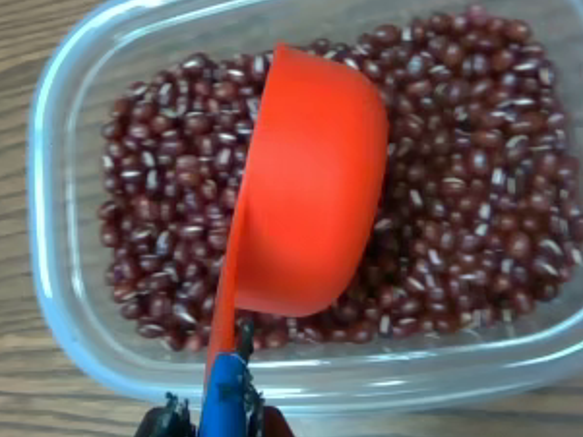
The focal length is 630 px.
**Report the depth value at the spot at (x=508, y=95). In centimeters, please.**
18.2

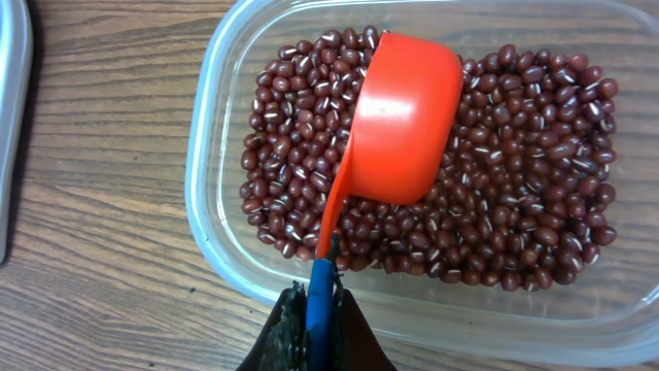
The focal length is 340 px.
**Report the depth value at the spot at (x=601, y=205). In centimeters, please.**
11.9

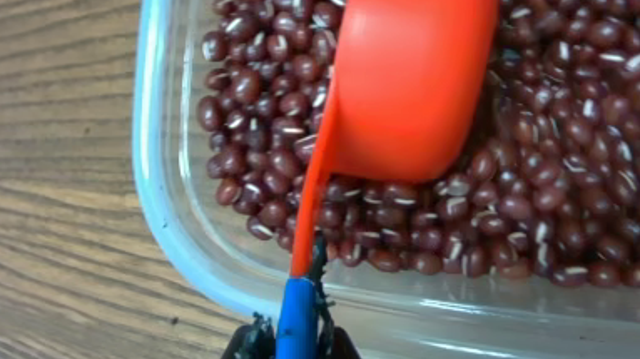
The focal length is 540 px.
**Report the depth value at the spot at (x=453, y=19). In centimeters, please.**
10.6

